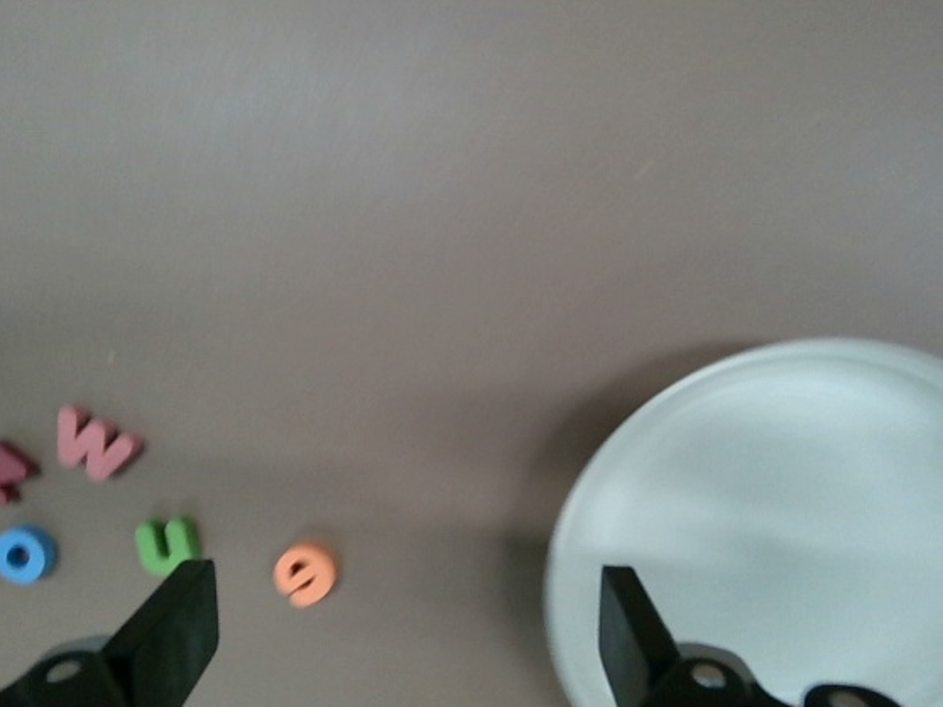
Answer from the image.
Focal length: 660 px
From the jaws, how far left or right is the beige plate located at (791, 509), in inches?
Right: 5.9 in.
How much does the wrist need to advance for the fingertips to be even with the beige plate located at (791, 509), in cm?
Approx. 10.2 cm.
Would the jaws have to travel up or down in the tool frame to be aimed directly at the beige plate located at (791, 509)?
Down.
